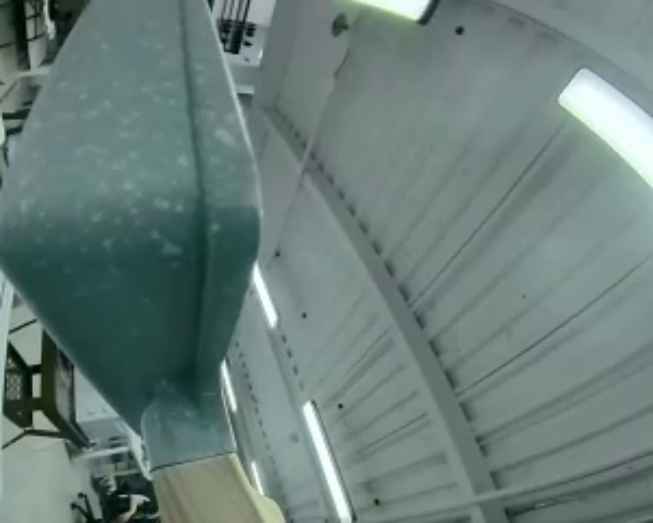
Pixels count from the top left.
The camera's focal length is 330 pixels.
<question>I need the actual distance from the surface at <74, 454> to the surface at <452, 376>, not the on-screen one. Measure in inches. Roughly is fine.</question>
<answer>About 155 inches</answer>
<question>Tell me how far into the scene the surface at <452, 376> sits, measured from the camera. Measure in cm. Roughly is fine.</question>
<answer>About 215 centimetres</answer>
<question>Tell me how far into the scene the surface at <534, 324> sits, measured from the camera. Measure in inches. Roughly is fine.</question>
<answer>About 68 inches</answer>
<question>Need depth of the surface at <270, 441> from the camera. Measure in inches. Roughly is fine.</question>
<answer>About 166 inches</answer>
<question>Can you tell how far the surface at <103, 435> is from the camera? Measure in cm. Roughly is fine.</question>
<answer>About 131 centimetres</answer>
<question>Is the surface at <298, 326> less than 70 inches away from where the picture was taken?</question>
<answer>No</answer>
